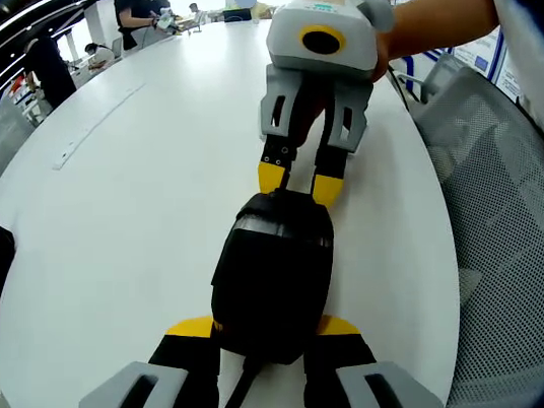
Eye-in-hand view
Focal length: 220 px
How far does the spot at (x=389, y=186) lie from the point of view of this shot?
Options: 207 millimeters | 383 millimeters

207 millimeters

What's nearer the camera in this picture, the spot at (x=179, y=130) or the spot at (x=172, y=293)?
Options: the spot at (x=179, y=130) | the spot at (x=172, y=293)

the spot at (x=172, y=293)

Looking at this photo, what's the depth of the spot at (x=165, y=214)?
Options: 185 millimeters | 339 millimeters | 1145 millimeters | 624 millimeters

185 millimeters

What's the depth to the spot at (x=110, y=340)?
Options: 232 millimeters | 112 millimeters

112 millimeters

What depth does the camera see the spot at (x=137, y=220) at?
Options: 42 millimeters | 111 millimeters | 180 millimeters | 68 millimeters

180 millimeters

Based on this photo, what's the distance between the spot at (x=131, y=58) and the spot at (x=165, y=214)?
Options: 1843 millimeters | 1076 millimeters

1076 millimeters

